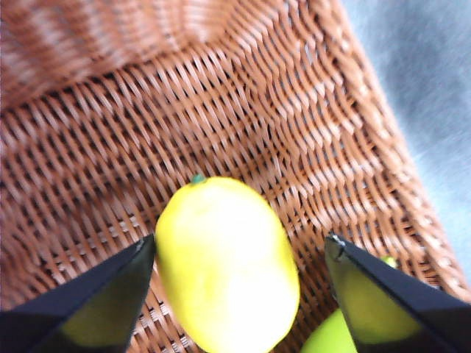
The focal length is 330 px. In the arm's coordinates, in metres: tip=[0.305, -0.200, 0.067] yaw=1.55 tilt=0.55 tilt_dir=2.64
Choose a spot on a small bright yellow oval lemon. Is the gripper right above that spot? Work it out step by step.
Small bright yellow oval lemon: pixel (224, 265)
Going straight down, the gripper lands at: (240, 244)
Error right in the image ≈ -0.009 m
Error up in the image ≈ -0.006 m
Image right, in the arm's axes = (cos(yaw), sin(yaw)) = (cos(1.55), sin(1.55)) = (0.021, 1.000)
Image up, in the arm's axes = (-sin(yaw), cos(yaw)) = (-1.000, 0.021)
Move = error right · image right + error up · image up = -0.009 · (0.021, 1.000) + (-0.006) · (-1.000, 0.021) = (0.006, -0.009) m
New position = tip + move = (0.305, -0.200) + (0.006, -0.009) = (0.311, -0.209) m
Length of the move = √(0.006² + (-0.009)²) = 0.011 m
Lined up (within 0.02 m)? 0.011 < 0.02, so yes
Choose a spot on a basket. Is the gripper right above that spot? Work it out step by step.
Basket: pixel (221, 96)
Going straight down, the gripper lands at: (240, 244)
Error right in the image ≈ 0.001 m
Error up in the image ≈ 0.077 m
Image right, in the arm's axes = (cos(yaw), sin(yaw)) = (cos(1.55), sin(1.55)) = (0.021, 1.000)
Image up, in the arm's axes = (-sin(yaw), cos(yaw)) = (-1.000, 0.021)
Move = error right · image right + error up · image up = 0.001 · (0.021, 1.000) + 0.077 · (-1.000, 0.021) = (-0.077, 0.003) m
New position = tip + move = (0.305, -0.200) + (-0.077, 0.003) = (0.228, -0.197) m
Length of the move = √((-0.077)² + 0.003²) = 0.077 m
Lined up (within 0.02 m)? 0.077 ≥ 0.02, so no
